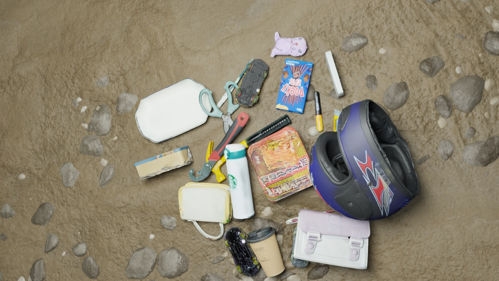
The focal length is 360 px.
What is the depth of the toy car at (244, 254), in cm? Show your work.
Edges: (230, 227), (252, 275)
Physical span parallel to the image plane ≈ 16.3 cm
Span in the image = √((252 − 230)² + (275 − 227)²) = 53 px
Distance = focal length × physical span ÷ span in the image = 360 × 16.3 ÷ 53 = 110.7 cm
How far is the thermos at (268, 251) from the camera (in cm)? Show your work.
Edges: (259, 228), (272, 276)
Physical span parallel to the image plane ≈ 14.9 cm
Span in the image = √((272 − 259)² + (276 − 228)²) = 50 px
Distance = focal length × physical span ÷ span in the image = 360 × 14.9 ÷ 50 = 107.3 cm
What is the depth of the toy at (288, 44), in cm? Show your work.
Edges: (273, 48), (307, 48)
Physical span parallel to the image plane ≈ 10.5 cm
Span in the image = 307 − 273 = 34 px
Distance = focal length × physical span ÷ span in the image = 360 × 10.5 ÷ 34 = 111.2 cm
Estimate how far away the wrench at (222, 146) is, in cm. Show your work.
Edges: (248, 116), (191, 180)
Physical span parallel to the image plane ≈ 26.8 cm
Span in the image = √((248 − 191)² + (180 − 116)²) = 86 px
Distance = focal length × physical span ÷ span in the image = 360 × 26.8 ÷ 86 = 112.2 cm
